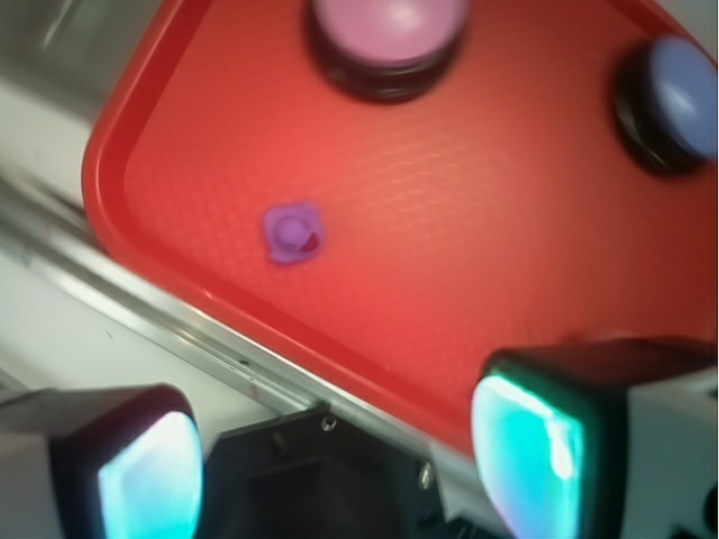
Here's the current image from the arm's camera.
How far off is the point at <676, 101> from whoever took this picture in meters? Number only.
0.195
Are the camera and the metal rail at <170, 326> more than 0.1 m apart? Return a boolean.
True
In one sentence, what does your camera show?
A red tray holds a small purple object and some round, black-based items with coloured tops, with my gripper's glowing fingertips in the foreground.
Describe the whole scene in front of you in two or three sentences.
I'm looking down at a red tray with a textured surface, which has a small purple object on it, plus a pink-topped and a blue-topped round item with black bases near the top and right. A metal rail runs diagonally along the tray's lower-left edge, beside a pale surface. My two gripper fingers, lit in cyan, are at the bottom of the view, with a dark part of the gripper between them.
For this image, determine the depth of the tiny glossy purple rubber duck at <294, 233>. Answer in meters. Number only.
0.209
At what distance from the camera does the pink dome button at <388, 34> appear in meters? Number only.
0.191
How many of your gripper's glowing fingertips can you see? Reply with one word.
Two
